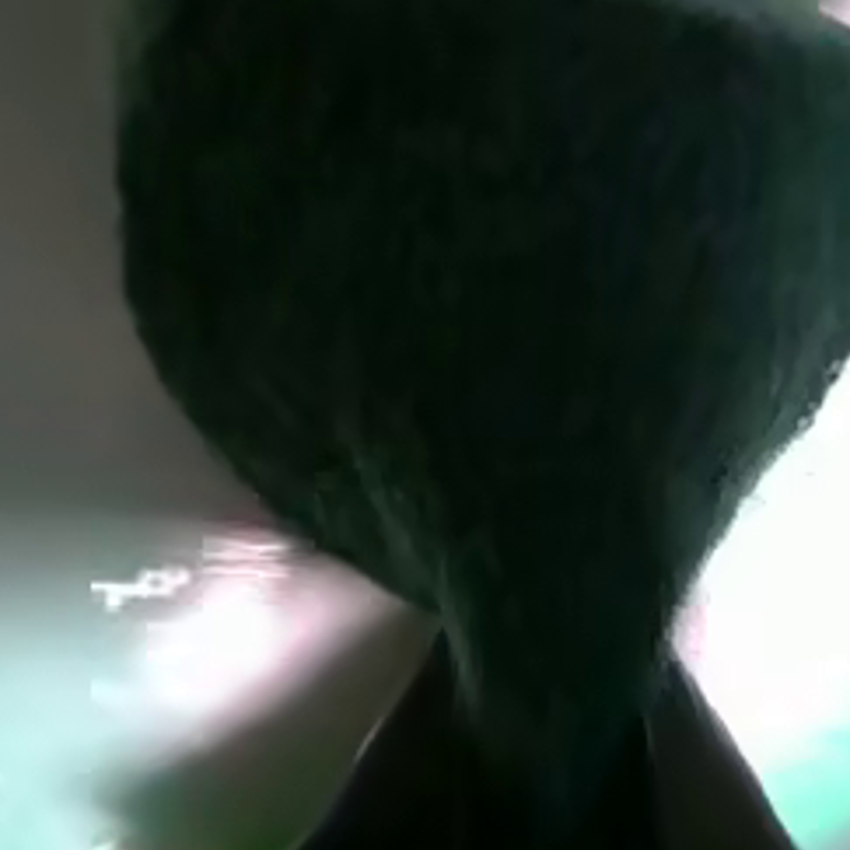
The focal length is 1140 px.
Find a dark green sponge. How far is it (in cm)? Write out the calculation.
Location: (508, 285)
Edges: (134, 8), (763, 470)
Span in the image = sqrt((763 - 134)^2 + (470 - 8)^2) = 780 px
True span ≈ 5.6 cm
Depth = focal length * true span / span in the image = 1140 * 5.6 / 780 = 8.2 cm
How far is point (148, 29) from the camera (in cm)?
8.2
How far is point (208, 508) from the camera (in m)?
0.097
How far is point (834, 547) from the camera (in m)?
0.130
